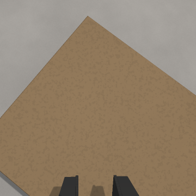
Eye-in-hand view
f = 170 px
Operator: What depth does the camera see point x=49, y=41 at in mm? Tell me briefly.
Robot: It's about 157mm away.
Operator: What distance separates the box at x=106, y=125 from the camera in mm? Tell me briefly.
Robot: Roughly 132mm.
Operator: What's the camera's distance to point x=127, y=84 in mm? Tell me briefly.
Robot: About 139mm.
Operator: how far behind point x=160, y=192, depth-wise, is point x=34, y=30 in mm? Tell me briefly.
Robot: That's about 26mm.
